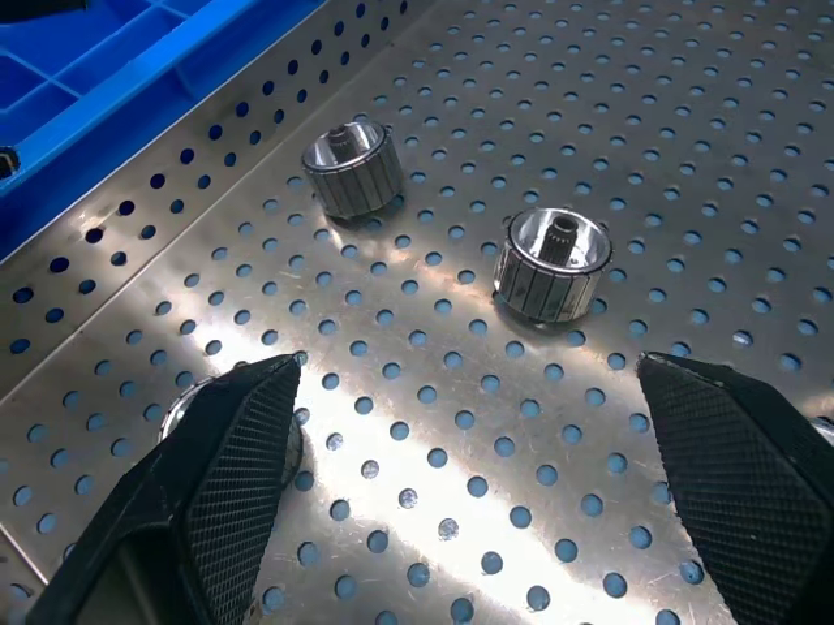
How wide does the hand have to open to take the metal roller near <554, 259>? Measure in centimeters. I'd say 3.3 cm.
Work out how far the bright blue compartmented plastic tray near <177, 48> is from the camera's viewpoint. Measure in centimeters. 19.2 cm.
